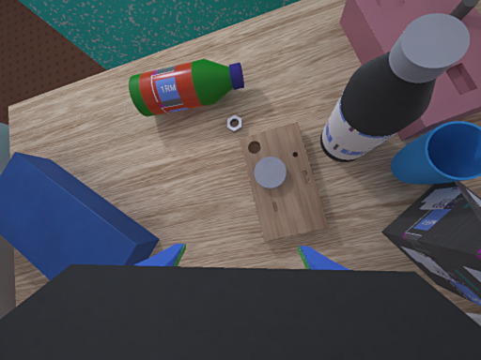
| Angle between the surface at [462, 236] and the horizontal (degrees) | 90 |
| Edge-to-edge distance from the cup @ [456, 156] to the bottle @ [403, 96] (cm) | 2.5 |
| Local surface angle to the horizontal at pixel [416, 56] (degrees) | 0 |
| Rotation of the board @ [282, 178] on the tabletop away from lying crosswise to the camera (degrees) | 77 |
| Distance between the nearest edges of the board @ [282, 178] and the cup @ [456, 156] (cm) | 8.5 |
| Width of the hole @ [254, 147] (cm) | 1.6 |
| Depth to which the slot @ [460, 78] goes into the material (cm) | 0.7 |
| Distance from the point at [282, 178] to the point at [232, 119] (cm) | 10.6 |
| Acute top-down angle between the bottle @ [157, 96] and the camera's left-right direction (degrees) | 6 |
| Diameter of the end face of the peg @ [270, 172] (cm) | 3.8 |
